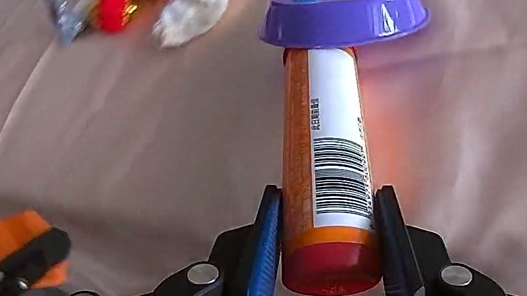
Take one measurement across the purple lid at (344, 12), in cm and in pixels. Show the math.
True size ~ 6.5 cm
Edge pixels: (265, 17), (425, 7)
Size in the image = sqrt((425 - 265)**2 + (17 - 7)**2) = 160 px
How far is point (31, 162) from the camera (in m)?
0.215
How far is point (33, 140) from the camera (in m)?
0.227
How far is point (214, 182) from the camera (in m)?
0.166
